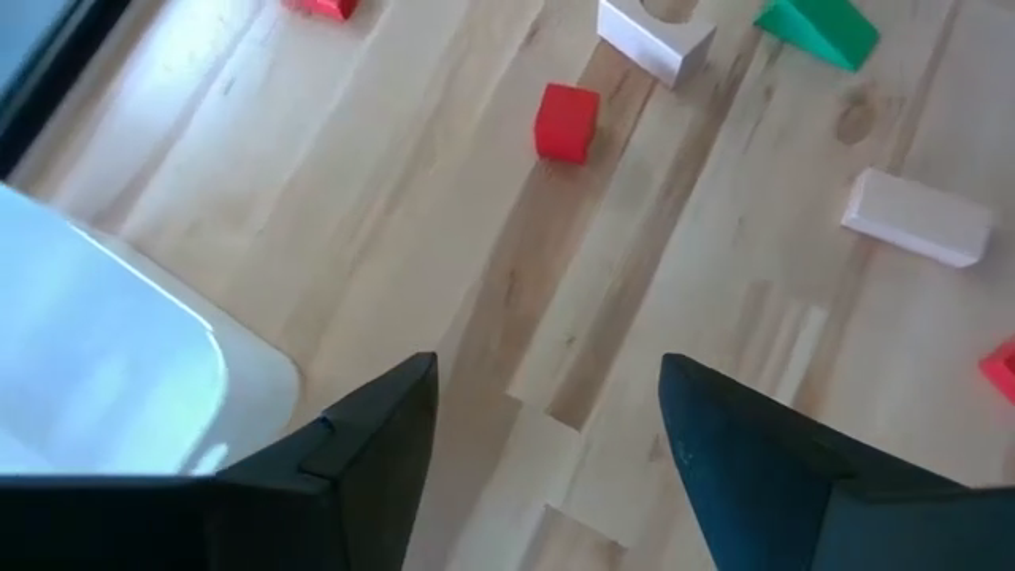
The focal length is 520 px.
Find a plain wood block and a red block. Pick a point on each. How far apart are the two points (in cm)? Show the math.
Plain wood block: at (663, 46), depth ≈ 27.8 cm
Red block: at (568, 110), depth ≈ 27.3 cm
Gap across the image ≈ 6.4 cm
Depth gap = 27.8 − 27.3 = 0.5 cm
Distance = √(gap across the image² + depth gap²) = √(6.4² + 0.5²) = 6.4 cm
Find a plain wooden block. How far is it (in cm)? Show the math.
Pixel: (917, 216)
Edges: (907, 249), (930, 188)
Size in pixels = √((930 − 907)² + (249 − 188)²) = 65 px
True size ≈ 3.2 cm
Depth = focal length × true size ÷ size in pixels = 520 × 3.2 ÷ 65 = 25.6 cm
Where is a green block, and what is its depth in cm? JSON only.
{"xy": [815, 37], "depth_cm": 28.7}
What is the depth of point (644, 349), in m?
0.271
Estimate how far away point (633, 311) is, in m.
0.276
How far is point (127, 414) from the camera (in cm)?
29.2
